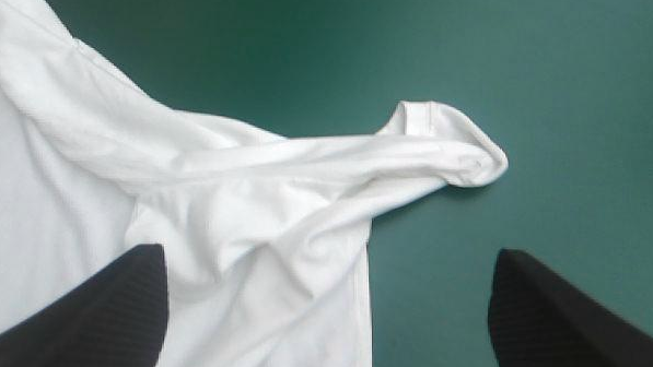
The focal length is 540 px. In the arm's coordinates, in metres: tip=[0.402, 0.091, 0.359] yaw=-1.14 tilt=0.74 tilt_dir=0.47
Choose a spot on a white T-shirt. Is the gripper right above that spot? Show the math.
White T-shirt: pixel (92, 170)
Going straight down, the gripper lands at: (333, 333)
Gap right in the image ≈ -0.188 m
Gap up in the image ≈ 0.116 m
Image right, in the arm's axes = (cos(yaw), sin(yaw)) = (cos(-1.14), sin(-1.14)) = (0.418, -0.909)
Image up, in the arm's axes = (-sin(yaw), cos(yaw)) = (0.909, 0.418)
Move = gap right × image right + gap up × image up = -0.188 × (0.418, -0.909) + 0.116 × (0.909, 0.418) = (0.027, 0.219) m
Goal = tip + move = (0.402, 0.091) + (0.027, 0.219) = (0.429, 0.310) m
Length of the move = √(0.027² + 0.219²) = 0.221 m
Lined up (within 0.02 m)? 0.221 ≥ 0.02, so no
